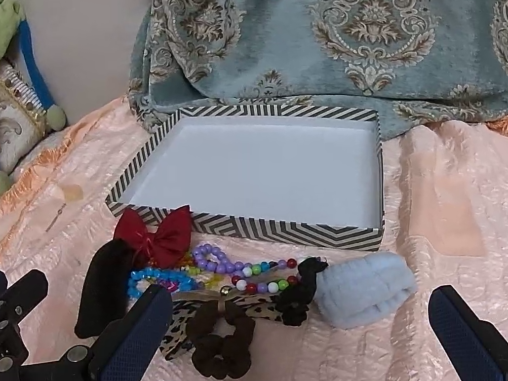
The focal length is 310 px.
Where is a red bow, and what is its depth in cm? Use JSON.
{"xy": [163, 247], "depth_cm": 28.1}
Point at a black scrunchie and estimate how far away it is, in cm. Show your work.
Pixel: (292, 302)
Opposite edges: (283, 322), (311, 257)
Size in the image = sqrt((311 - 283)^2 + (322 - 257)^2) = 71 px
True size ≈ 5.7 cm
Depth = focal length * true size / size in the image = 310 * 5.7 / 71 = 24.9 cm
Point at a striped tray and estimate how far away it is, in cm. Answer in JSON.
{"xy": [349, 238], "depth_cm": 29.0}
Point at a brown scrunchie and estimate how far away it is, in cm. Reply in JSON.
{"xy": [217, 358], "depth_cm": 19.8}
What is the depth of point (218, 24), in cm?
48.6
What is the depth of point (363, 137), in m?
0.44
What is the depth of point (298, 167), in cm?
40.1
